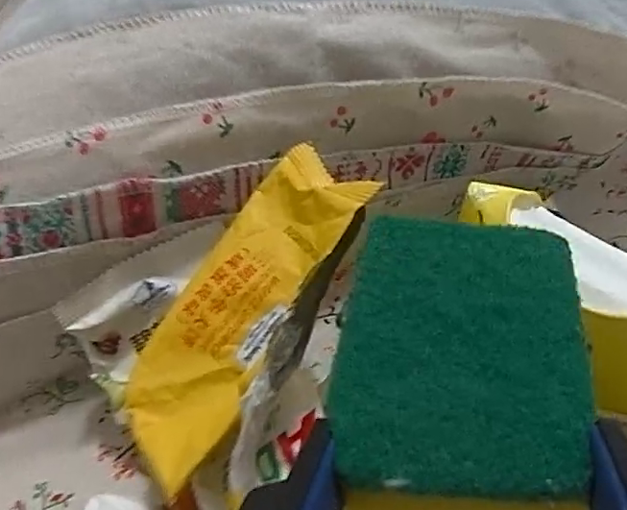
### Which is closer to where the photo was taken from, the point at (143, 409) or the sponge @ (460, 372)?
sponge @ (460, 372)

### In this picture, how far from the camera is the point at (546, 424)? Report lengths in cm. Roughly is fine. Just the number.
11

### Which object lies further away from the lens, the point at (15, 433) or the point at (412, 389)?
point at (15, 433)

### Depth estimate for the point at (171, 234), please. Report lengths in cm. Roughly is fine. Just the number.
24

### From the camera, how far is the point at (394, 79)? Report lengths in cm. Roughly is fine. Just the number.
25

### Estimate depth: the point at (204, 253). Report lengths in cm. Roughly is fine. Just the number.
24

